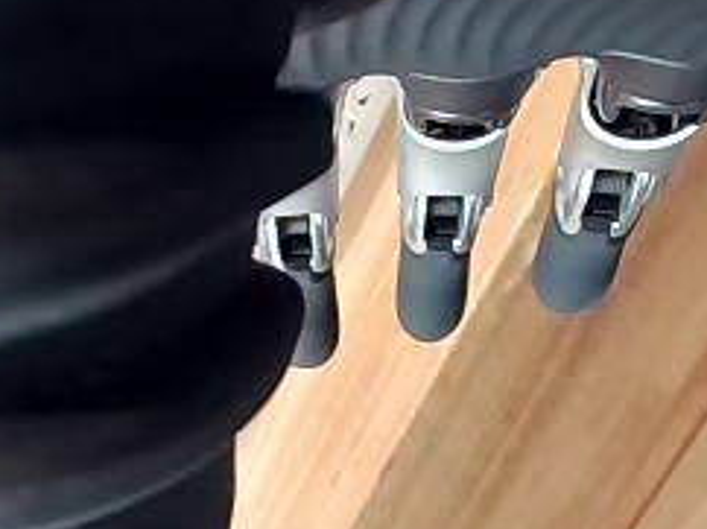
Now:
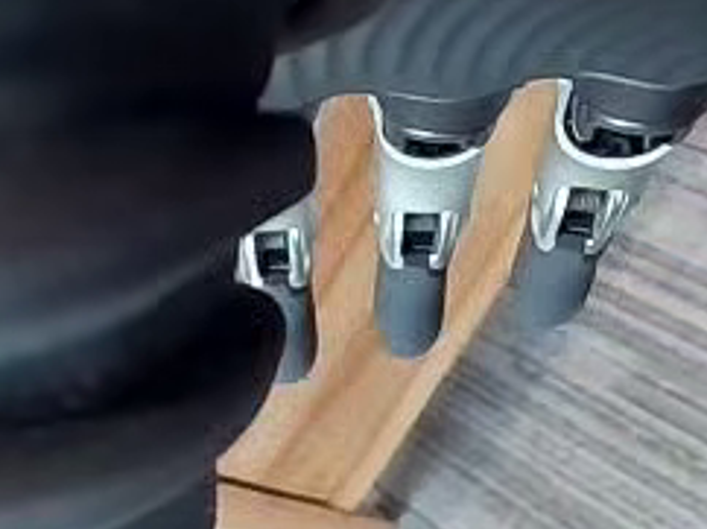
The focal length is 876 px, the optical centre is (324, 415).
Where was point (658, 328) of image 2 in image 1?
out of view
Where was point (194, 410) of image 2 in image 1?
on the gripper
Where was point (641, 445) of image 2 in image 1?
out of view
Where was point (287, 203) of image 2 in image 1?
on the gripper
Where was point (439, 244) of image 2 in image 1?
moved
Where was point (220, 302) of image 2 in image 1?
on the gripper
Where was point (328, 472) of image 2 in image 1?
out of view
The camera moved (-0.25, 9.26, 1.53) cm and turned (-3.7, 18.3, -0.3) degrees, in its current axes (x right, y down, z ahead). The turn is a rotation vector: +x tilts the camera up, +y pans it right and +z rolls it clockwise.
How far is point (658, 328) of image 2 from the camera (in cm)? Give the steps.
In image 1: out of view, so can't triangulate
Depth ≈ 55.6 cm
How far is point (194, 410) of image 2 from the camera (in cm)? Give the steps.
In image 1: it moves with the camera, so can't triangulate
Depth ≈ 6.2 cm
